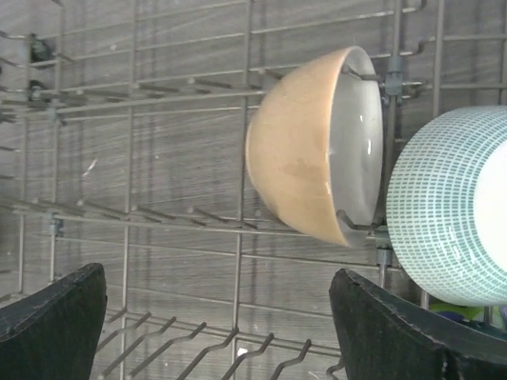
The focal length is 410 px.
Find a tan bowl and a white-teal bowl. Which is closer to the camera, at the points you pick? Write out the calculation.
Tan bowl: pixel (308, 146), depth ≈ 20.7 cm
White-teal bowl: pixel (494, 208), depth ≈ 18.5 cm
Compare the depths: 18.5 < 20.7
Answer: white-teal bowl
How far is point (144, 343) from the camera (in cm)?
41.1
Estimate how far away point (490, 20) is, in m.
0.278
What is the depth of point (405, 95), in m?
0.282
